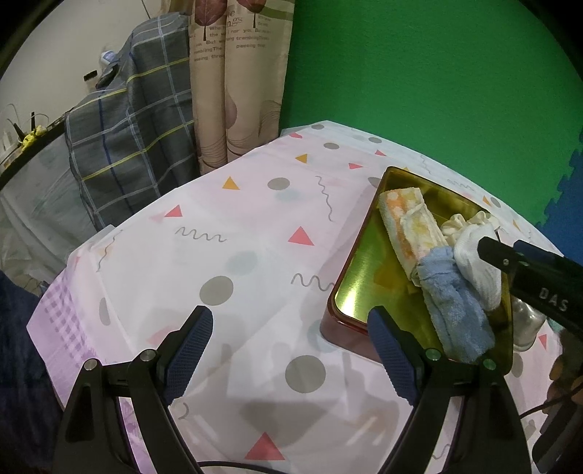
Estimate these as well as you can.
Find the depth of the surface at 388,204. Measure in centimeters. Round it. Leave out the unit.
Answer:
25
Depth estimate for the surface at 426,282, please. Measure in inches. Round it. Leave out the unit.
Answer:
7
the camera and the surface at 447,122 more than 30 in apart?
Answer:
Nope.
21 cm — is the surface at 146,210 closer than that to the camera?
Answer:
Nope.
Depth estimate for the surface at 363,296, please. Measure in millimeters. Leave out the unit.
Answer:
199
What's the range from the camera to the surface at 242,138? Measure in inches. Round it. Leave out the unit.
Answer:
17
